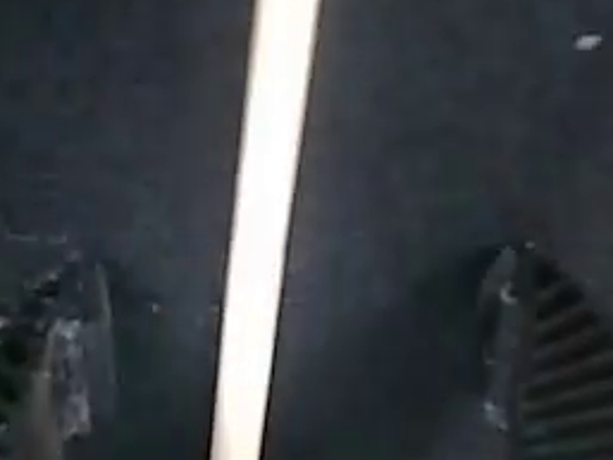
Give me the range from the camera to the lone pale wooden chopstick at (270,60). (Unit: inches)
4.5 inches
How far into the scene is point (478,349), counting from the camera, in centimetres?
13.6 centimetres
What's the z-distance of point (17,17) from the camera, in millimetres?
109 millimetres
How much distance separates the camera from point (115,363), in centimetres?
13.1 centimetres
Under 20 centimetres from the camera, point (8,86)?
yes
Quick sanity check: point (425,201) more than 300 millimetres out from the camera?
no
